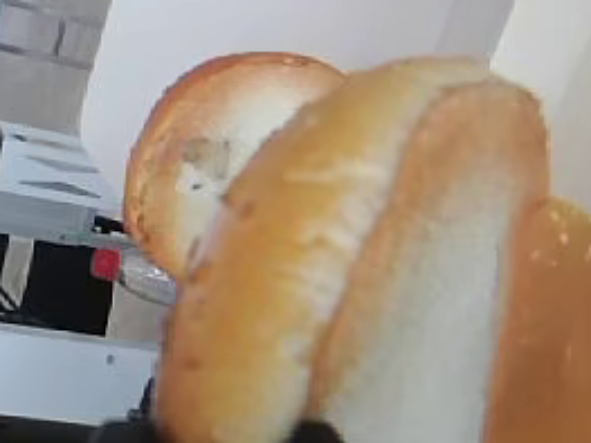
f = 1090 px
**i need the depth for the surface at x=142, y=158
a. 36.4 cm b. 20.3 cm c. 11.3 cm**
a

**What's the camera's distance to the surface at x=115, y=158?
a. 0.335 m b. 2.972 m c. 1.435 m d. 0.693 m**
d

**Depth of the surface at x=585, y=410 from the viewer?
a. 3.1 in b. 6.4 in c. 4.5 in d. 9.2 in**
d

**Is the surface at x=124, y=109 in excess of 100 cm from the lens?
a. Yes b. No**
b

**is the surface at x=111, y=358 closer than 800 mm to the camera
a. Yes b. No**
b

